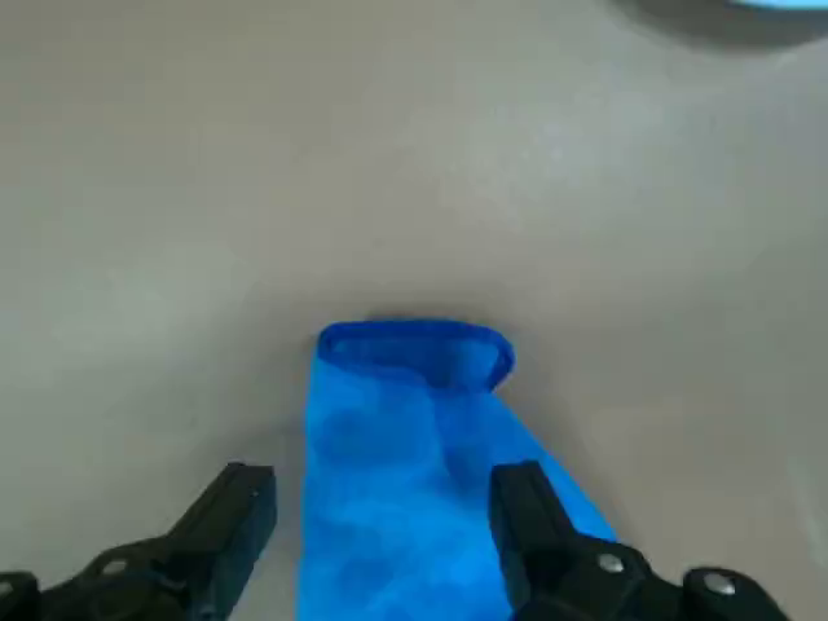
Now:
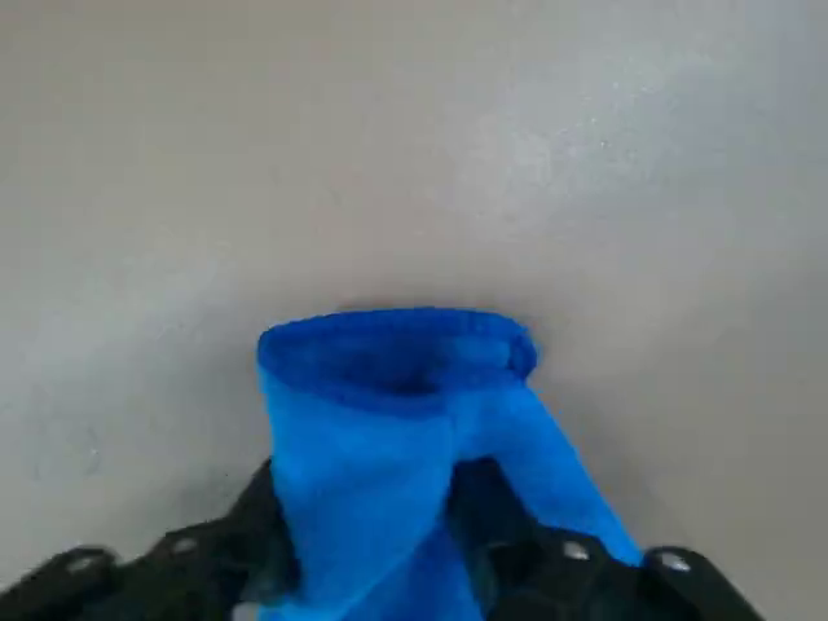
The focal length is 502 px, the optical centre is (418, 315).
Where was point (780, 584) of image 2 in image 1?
[669, 508]
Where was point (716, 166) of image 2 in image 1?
[633, 227]
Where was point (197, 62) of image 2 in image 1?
[281, 141]
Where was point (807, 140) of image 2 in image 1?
[691, 213]
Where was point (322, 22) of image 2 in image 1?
[371, 118]
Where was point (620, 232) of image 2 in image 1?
[569, 269]
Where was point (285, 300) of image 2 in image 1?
[337, 308]
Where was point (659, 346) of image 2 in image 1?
[593, 346]
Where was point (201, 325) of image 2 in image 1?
[276, 324]
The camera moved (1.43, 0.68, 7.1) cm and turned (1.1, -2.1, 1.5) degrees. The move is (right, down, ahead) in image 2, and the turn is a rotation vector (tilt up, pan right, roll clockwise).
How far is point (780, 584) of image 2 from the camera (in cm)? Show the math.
Same point in image 1: (669, 508)
Lens distortion: small
Corrected for the turn = (669, 508) rotated by (-1.1, 2.1, -1.5) degrees = (700, 516)
Parallax in x = 700 − 780 = -80 px
Pixels from centre = 700 − 418 = 282 px
Depth = (focal length × move right − pixels from centre × move ahead) / parallax = (502 × 1.43 − 282 × 7.1) / (-80) = (717.86 − 2002.2) / (-80) = -1284.34 / (-80) = 16.1 cm
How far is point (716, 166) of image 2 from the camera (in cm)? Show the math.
Same point in image 1: (633, 227)
Lens distortion: small
Corrected for the turn = (633, 227) rotated by (-1.1, 2.1, -1.5) degrees = (652, 230)
Parallax in x = 652 − 716 = -64 px
Pixels from centre = 652 − 418 = 234 px
Depth = (focal length × move right − pixels from centre × move ahead) / parallax = (502 × 1.43 − 234 × 7.1) / (-64) = (717.86 − 1661.4) / (-64) = -943.54 / (-64) = 14.7 cm
